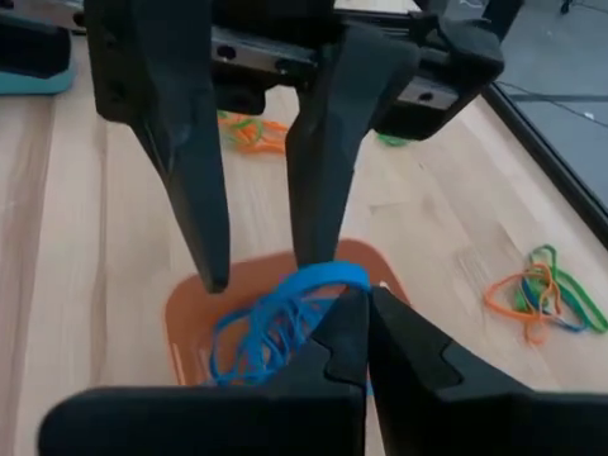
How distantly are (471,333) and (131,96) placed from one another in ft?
1.016

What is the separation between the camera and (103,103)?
134 millimetres

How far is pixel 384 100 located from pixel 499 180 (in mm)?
386

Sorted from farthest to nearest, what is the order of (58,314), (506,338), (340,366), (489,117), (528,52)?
1. (528,52)
2. (489,117)
3. (506,338)
4. (58,314)
5. (340,366)

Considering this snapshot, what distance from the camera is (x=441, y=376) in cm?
6.0

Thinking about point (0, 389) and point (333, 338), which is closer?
point (333, 338)

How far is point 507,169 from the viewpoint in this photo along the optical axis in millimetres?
480

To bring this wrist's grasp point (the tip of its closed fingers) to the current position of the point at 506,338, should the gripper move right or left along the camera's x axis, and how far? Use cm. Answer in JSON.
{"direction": "right", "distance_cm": 15.3}

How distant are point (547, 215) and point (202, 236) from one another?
1.469ft

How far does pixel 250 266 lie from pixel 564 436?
0.831 ft

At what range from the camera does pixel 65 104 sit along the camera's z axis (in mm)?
430

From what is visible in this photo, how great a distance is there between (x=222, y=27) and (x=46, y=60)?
0.206ft

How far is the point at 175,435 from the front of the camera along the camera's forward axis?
0.119ft

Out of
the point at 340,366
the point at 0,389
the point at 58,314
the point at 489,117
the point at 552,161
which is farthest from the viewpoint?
the point at 489,117

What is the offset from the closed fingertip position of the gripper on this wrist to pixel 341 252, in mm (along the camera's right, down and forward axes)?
(10, -1, 199)

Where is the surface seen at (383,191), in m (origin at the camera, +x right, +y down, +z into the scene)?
(0.083, -0.037, 0.424)

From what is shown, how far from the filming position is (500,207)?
437 millimetres

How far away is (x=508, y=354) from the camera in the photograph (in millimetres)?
327

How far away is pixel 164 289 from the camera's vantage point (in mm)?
320

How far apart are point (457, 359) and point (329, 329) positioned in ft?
0.077

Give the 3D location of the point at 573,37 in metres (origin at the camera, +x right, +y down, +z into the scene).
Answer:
(2.140, -1.516, 3.104)

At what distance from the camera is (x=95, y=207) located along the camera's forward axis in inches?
14.11

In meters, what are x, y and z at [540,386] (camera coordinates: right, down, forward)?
(0.189, 0.127, 0.313)

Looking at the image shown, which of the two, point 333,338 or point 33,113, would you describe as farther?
point 33,113

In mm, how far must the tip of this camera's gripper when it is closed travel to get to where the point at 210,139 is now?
60

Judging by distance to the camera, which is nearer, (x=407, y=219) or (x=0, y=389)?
(x=0, y=389)

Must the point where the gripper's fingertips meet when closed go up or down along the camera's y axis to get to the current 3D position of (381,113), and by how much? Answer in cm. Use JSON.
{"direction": "up", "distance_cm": 5.9}
